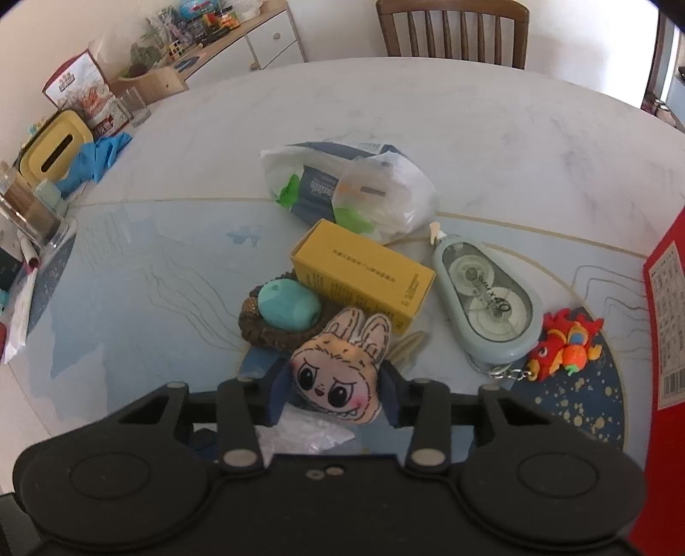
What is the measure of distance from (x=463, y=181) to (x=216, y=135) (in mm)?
309

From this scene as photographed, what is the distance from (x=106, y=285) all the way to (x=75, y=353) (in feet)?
0.271

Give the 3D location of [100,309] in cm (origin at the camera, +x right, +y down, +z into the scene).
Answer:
(-24.1, 1.9, 26.0)

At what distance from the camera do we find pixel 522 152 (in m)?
0.230

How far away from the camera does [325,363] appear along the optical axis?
0.131m

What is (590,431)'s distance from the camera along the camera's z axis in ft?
0.408

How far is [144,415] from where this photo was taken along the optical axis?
0.070 metres

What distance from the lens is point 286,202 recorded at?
0.229m

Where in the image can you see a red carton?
(668,321)

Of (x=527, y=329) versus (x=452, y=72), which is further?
(x=452, y=72)

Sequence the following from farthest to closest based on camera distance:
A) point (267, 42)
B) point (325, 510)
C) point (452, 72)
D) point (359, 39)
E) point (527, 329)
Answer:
point (359, 39) → point (267, 42) → point (452, 72) → point (527, 329) → point (325, 510)

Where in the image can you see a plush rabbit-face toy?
(338, 377)

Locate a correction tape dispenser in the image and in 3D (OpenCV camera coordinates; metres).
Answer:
(484, 295), at (0.082, 0.002, 0.163)

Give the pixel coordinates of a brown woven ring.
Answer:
(257, 329)

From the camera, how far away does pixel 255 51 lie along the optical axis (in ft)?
2.312

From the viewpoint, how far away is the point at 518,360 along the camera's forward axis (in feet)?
0.509

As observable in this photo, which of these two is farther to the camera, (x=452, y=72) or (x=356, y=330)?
(x=452, y=72)

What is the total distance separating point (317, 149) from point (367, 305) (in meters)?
0.098

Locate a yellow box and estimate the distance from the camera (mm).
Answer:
[364,278], 161 mm

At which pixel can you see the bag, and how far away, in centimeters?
(300,436), 13.6 centimeters

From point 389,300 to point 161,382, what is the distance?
0.575 feet

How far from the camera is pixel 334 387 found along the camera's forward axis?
0.423 feet

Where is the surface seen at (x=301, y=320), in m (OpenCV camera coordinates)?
(-0.020, 0.017, 0.181)
